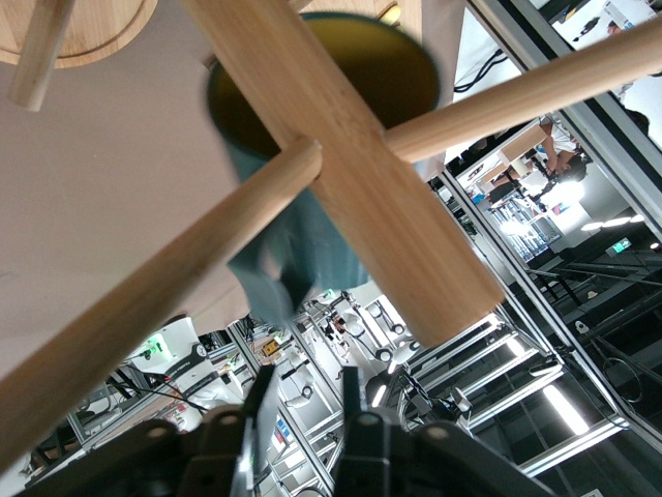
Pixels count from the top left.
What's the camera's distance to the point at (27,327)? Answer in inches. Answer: 25.0 inches
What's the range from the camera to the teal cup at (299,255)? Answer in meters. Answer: 0.126 meters
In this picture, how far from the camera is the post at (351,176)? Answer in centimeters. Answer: 9.4 centimeters
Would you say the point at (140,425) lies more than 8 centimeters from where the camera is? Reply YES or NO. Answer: YES
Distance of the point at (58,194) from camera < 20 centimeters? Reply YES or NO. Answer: NO
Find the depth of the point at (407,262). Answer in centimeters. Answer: 9.0 centimeters
